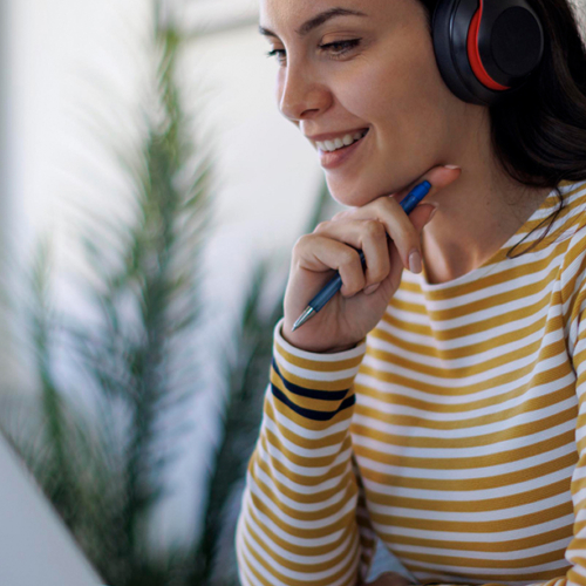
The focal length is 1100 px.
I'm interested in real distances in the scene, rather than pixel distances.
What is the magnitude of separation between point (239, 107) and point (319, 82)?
1286 mm

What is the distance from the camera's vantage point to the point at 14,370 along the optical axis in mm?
2886

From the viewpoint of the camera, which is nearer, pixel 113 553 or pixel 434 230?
pixel 434 230

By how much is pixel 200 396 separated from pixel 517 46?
149 cm

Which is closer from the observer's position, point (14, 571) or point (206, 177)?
point (14, 571)

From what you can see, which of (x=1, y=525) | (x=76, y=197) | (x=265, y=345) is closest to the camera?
(x=1, y=525)

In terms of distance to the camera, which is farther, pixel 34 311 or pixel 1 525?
pixel 34 311

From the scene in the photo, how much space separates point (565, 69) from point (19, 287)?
1.86 m

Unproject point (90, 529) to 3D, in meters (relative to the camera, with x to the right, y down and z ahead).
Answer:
(-0.39, 0.46, 2.13)

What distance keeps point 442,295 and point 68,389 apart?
4.87ft

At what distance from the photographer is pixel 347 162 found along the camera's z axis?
1.05 m

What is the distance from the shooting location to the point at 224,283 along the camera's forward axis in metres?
2.34

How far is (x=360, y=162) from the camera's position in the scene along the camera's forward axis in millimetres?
1045

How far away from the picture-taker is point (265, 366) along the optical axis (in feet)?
6.75

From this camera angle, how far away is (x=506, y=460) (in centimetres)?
95

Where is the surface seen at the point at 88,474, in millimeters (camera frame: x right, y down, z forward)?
(-405, 358, 2159)

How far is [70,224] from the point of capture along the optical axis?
254cm

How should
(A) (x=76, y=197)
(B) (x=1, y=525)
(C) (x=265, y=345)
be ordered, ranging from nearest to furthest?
1. (B) (x=1, y=525)
2. (C) (x=265, y=345)
3. (A) (x=76, y=197)

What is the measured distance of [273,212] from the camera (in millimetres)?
2238

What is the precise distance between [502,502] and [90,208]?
70.6 inches

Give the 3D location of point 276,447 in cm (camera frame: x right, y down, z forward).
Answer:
(-2, 15, 104)

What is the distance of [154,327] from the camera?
2.13 m

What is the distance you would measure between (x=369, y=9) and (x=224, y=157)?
1.35 meters
